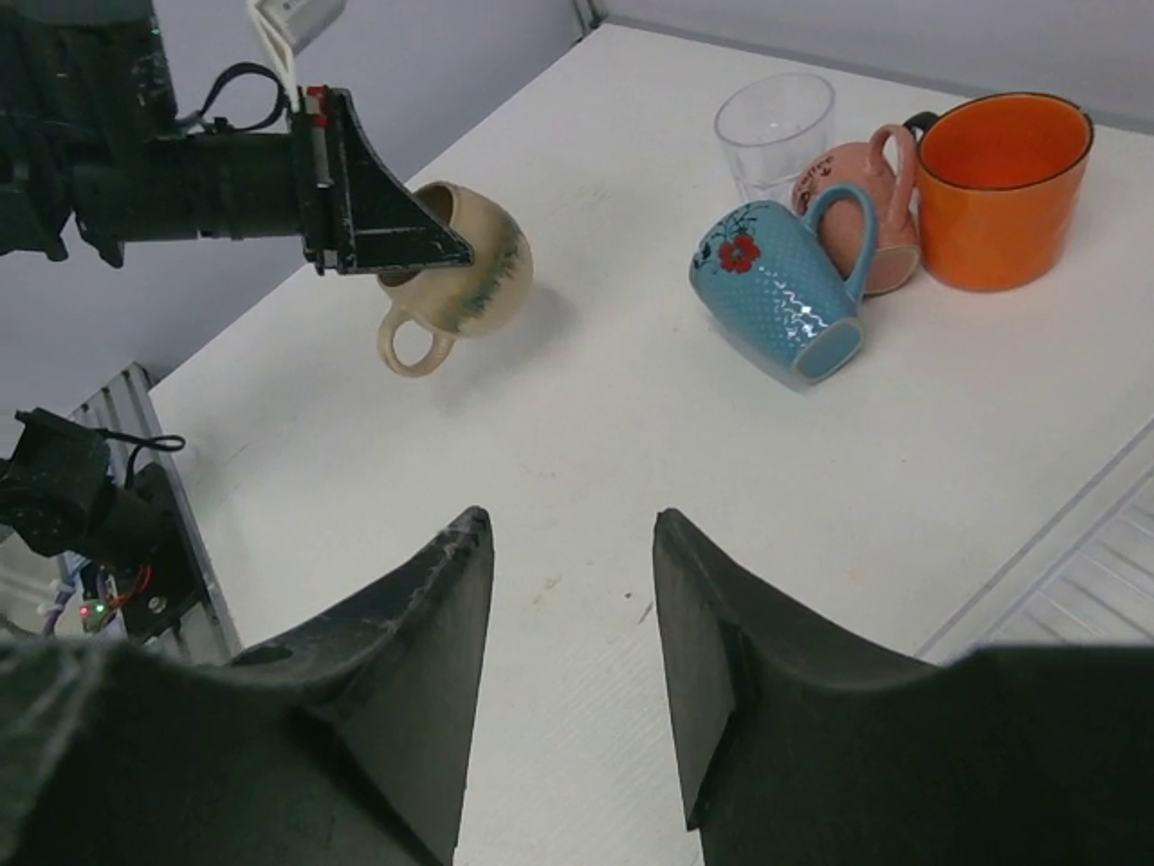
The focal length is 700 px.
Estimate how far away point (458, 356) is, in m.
0.609
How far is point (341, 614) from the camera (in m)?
0.089
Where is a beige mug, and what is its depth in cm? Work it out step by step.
Location: (455, 302)
Endpoints: (412, 376), (490, 201)
Span in pixels = sqrt((490 - 412)^2 + (376 - 201)^2) = 192 px
True span: about 13.6 cm
Depth = focal length * true span / span in pixels = 700 * 13.6 / 192 = 49.6 cm
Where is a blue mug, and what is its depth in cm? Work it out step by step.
Location: (763, 275)
Endpoints: (691, 263), (864, 288)
Span in pixels = sqrt((864 - 691)^2 + (288 - 263)^2) = 175 px
True span: about 11.0 cm
Depth = focal length * true span / span in pixels = 700 * 11.0 / 175 = 44.0 cm
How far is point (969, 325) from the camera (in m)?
0.440
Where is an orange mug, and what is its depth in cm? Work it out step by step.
Location: (1003, 157)
Endpoints: (996, 96), (1020, 284)
Span in pixels = sqrt((1020 - 996)^2 + (284 - 96)^2) = 190 px
True span: about 11.4 cm
Depth = focal length * true span / span in pixels = 700 * 11.4 / 190 = 42.0 cm
